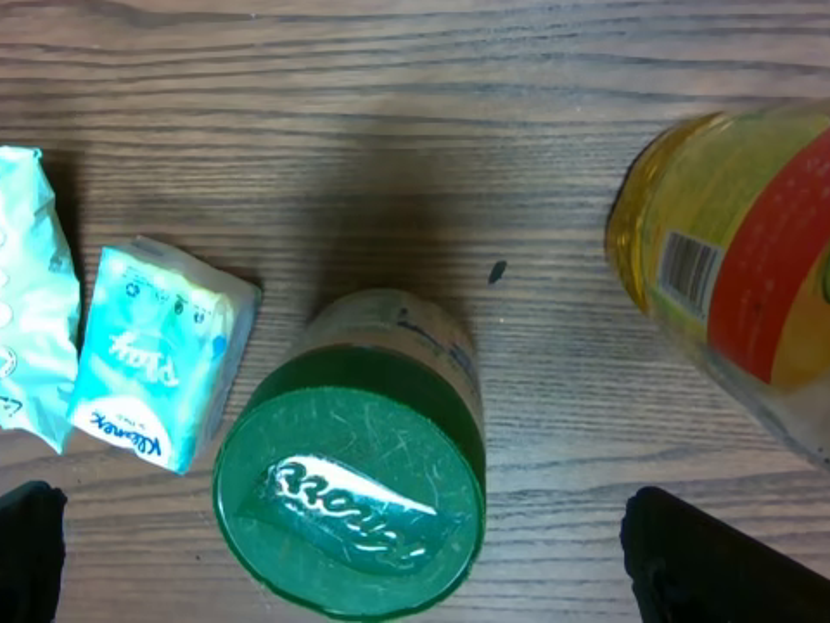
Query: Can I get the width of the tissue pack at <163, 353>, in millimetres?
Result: 54 mm.
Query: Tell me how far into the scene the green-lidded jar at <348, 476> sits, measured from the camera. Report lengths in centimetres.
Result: 12.6 cm.
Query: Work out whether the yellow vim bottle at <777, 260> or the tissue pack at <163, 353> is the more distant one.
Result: The tissue pack.
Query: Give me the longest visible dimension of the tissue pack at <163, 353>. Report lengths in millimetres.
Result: 76 mm.
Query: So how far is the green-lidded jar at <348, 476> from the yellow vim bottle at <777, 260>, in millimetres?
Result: 92 mm.
